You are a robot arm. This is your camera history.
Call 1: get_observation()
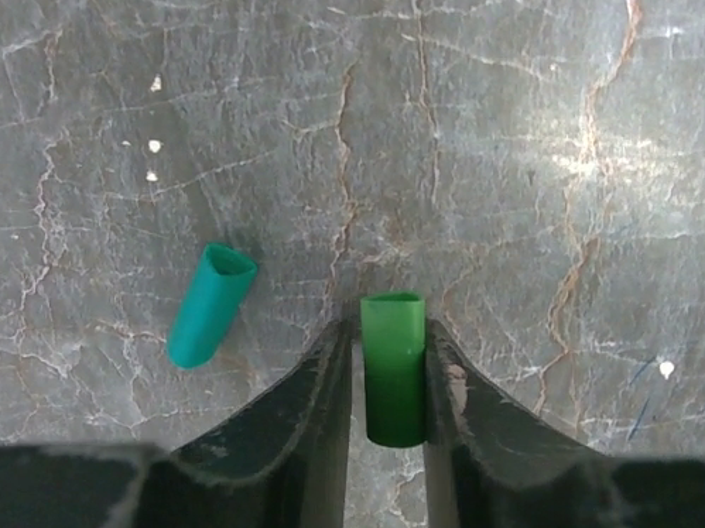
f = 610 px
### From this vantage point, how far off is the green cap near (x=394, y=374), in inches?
~5 inches

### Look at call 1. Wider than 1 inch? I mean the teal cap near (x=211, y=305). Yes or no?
no

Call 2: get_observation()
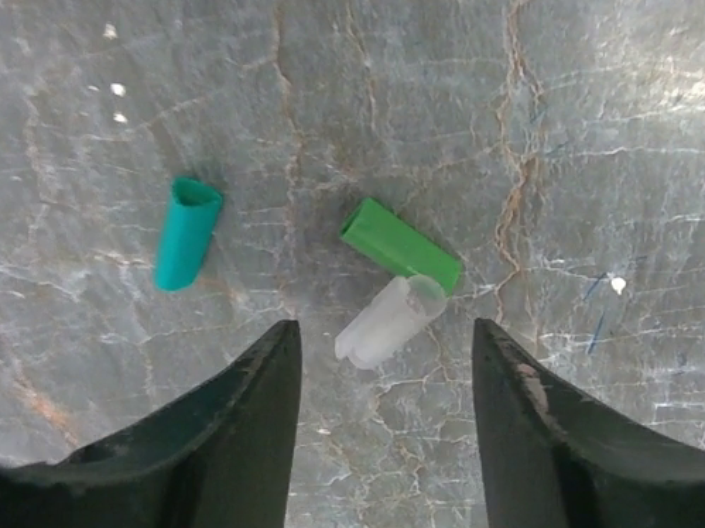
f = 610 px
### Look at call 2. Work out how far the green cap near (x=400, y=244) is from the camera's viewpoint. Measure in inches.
~6 inches

